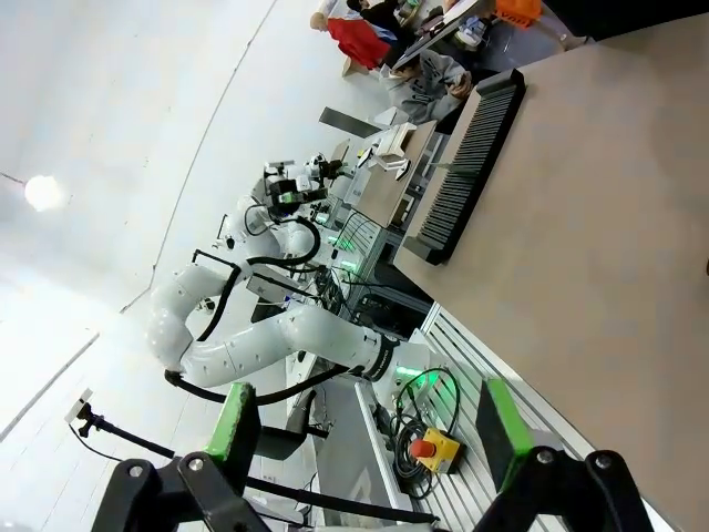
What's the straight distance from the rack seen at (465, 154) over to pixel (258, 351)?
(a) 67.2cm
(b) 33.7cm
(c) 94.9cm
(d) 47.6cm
a
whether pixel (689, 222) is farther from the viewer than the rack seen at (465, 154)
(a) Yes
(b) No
b
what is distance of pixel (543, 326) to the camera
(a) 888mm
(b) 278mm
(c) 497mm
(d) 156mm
c
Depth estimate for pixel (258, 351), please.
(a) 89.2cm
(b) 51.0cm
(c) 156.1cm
a
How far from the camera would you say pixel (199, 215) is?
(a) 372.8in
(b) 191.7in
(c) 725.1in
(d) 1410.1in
b
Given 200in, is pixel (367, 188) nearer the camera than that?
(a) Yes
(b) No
a
